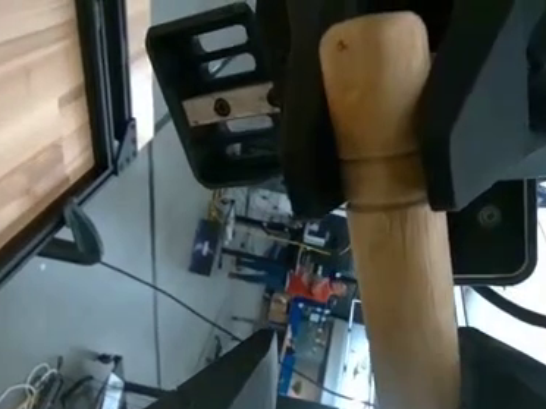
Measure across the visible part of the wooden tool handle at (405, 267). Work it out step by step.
Actual span ≈ 1.6 cm
Opposite edges: (357, 274), (449, 261)
Span in the image = sqrt((449 - 357)^2 + (274 - 261)^2) = 93 px
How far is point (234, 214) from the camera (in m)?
5.17
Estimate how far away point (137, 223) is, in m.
3.00
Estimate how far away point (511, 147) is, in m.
0.08
